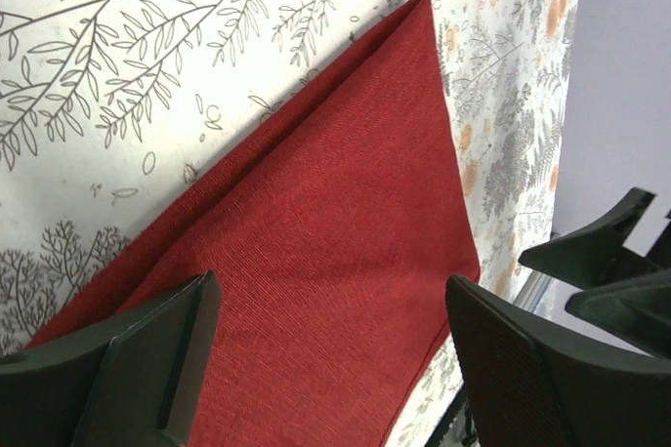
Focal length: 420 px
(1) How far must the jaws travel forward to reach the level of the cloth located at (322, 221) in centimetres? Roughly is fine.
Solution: 5 cm.
